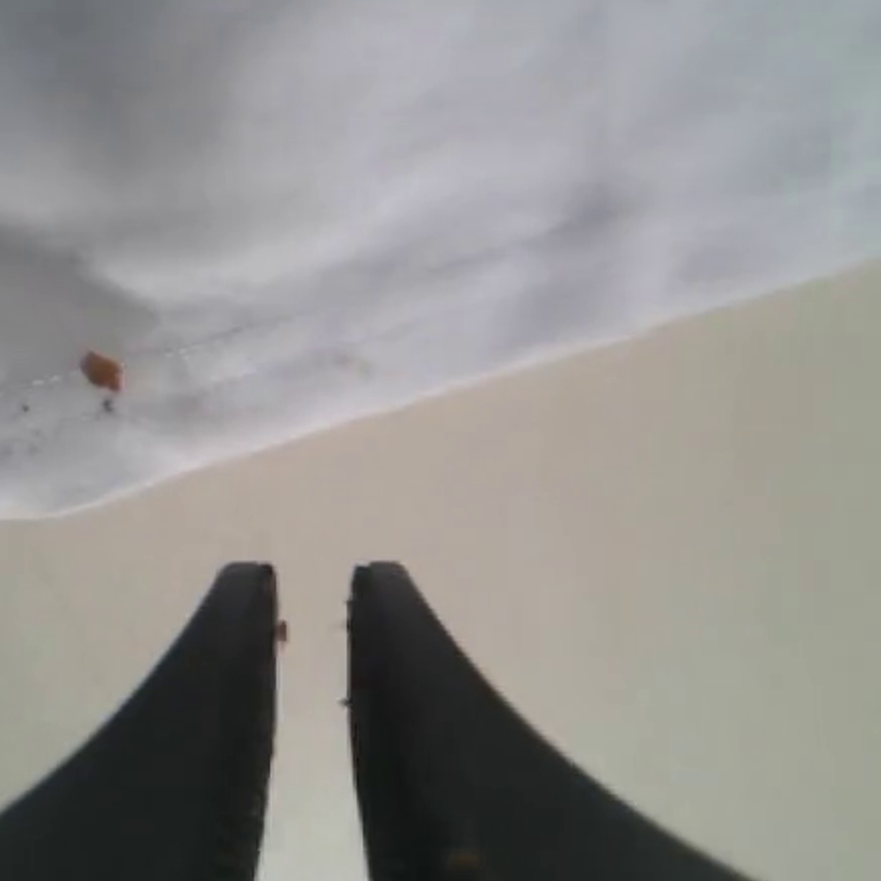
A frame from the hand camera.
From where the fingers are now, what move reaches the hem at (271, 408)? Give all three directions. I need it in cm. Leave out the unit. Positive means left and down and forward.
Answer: [0.6, -0.4, 5.4]
